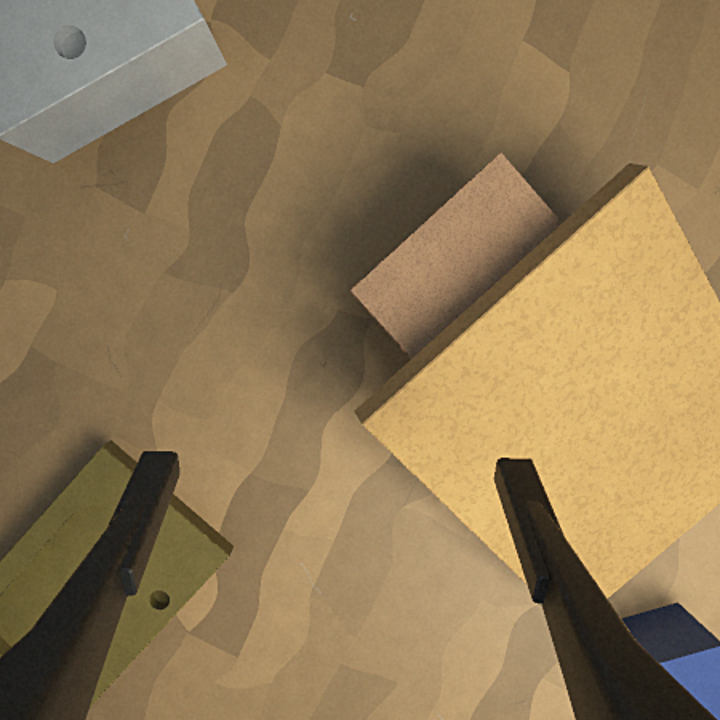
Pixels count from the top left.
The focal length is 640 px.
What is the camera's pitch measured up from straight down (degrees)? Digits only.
6
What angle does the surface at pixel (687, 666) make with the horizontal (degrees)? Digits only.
1
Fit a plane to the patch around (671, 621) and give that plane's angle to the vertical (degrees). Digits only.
0
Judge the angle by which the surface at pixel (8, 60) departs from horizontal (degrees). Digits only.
0
